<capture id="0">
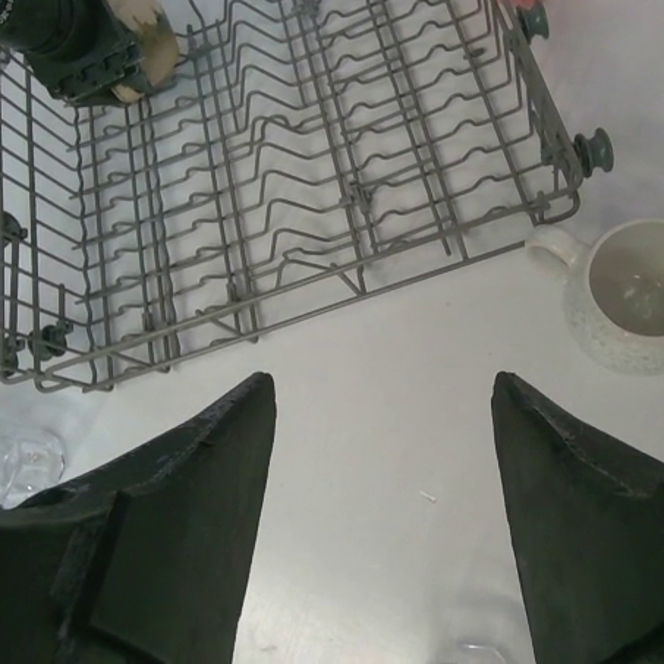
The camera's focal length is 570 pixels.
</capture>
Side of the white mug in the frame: right.
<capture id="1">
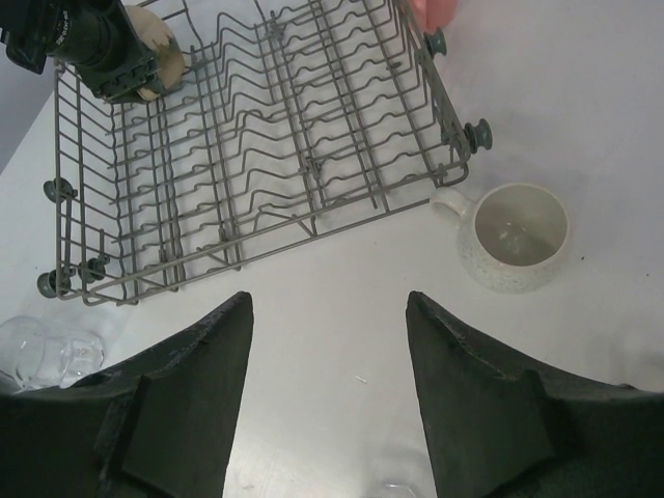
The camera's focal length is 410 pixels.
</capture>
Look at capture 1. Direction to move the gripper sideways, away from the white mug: left.
